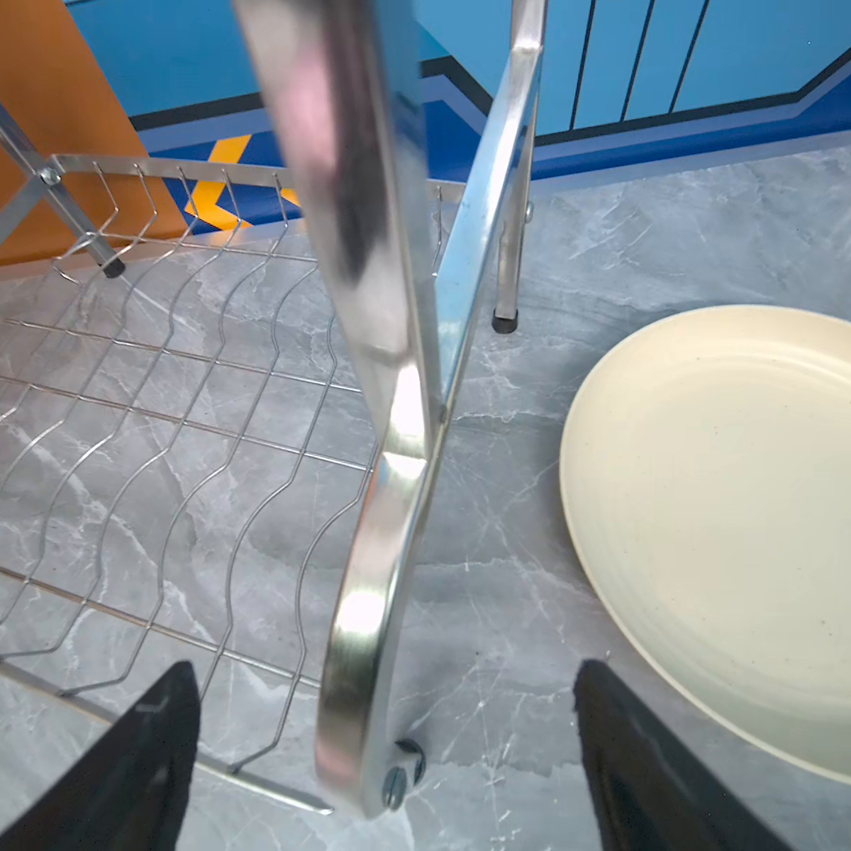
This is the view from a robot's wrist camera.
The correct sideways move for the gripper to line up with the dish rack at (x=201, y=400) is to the left.
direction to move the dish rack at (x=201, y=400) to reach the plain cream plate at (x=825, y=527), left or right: right
